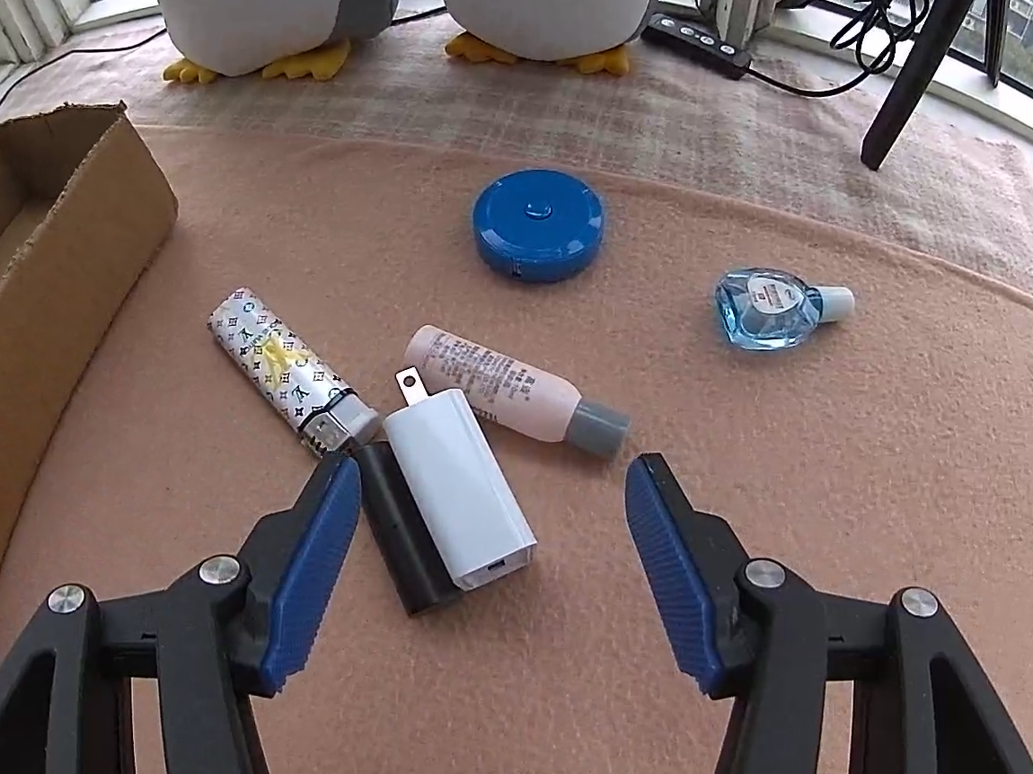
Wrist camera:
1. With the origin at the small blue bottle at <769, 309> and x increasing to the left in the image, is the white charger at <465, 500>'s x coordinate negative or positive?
Positive.
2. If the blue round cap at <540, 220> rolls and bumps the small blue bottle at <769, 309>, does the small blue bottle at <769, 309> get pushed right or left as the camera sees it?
Right.
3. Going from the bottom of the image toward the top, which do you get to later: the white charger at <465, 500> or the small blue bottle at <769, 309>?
The small blue bottle.
